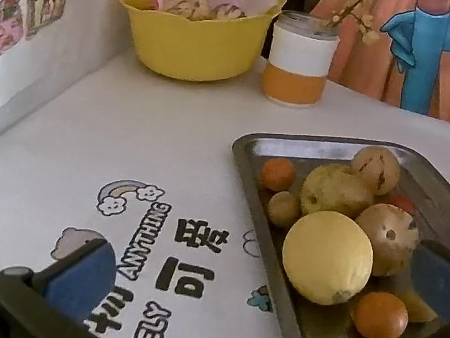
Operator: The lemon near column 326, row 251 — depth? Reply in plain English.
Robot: The camera is separated from the lemon near column 326, row 251 by 26.2 cm.
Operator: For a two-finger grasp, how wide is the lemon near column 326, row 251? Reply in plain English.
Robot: For the lemon near column 326, row 251, the width is 5.4 cm.
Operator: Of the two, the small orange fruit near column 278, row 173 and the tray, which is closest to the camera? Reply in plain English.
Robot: Weighing the small orange fruit near column 278, row 173 against the tray for camera distance, the nearer is the tray.
